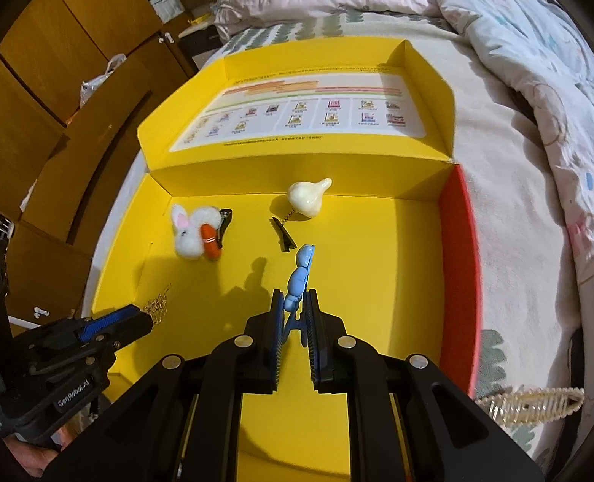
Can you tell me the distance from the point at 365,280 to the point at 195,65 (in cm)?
164.3

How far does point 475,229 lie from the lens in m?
0.12

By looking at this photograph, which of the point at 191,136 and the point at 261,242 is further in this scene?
the point at 191,136

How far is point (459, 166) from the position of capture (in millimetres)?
143

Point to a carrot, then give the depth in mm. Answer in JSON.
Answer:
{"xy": [211, 242], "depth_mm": 195}

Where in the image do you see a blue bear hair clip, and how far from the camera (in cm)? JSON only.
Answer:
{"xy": [299, 271], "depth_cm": 12.2}

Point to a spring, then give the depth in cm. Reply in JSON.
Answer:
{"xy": [288, 216], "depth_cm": 22.0}

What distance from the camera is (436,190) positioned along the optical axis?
7.05 inches

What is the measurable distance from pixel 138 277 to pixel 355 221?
0.831 feet

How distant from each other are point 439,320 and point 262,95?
31.8 cm

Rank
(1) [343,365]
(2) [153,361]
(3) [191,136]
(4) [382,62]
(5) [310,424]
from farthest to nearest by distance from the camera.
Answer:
(4) [382,62] > (3) [191,136] > (2) [153,361] > (5) [310,424] > (1) [343,365]

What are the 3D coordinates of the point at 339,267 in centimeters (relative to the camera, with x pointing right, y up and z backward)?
(3.4, -2.2, -18.7)

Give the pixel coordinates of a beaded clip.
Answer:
[534,406]

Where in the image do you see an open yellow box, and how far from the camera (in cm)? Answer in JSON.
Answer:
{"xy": [373, 241], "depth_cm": 19.0}

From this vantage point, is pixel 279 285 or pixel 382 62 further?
pixel 382 62

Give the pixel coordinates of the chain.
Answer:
(158,304)

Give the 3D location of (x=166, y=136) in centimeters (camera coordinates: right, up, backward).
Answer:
(-16.9, 13.6, -25.0)

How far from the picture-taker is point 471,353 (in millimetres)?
94

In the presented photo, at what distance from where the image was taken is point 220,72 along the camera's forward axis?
1.063 ft

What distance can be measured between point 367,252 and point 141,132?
277 millimetres

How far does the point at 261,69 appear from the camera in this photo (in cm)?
32.7

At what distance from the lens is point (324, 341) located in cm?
8.2

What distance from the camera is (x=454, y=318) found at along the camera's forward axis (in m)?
0.13
